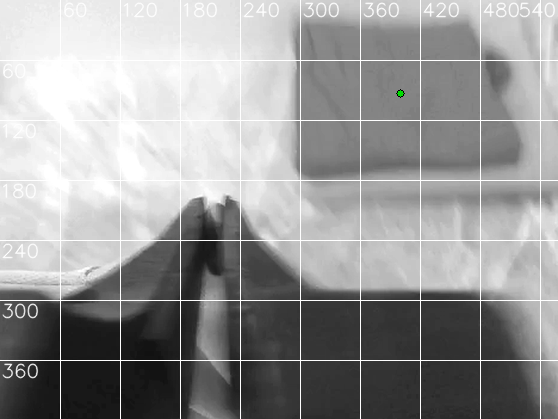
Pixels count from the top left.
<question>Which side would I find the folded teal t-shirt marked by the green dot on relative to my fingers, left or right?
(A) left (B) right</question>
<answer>B</answer>
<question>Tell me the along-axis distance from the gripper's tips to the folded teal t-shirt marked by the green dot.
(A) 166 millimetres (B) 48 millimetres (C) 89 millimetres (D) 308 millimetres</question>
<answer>D</answer>
